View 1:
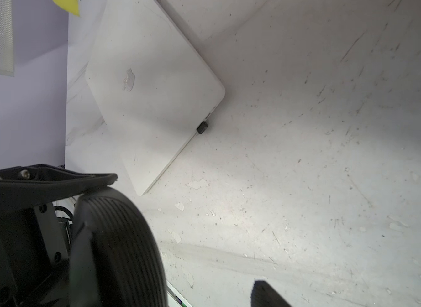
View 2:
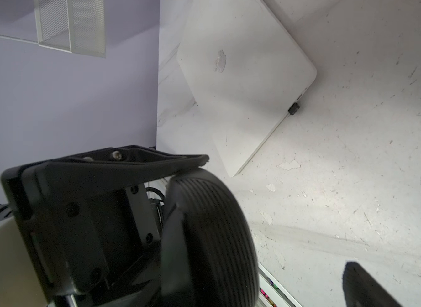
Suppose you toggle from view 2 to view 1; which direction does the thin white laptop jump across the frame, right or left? left
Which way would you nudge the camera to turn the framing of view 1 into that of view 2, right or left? left
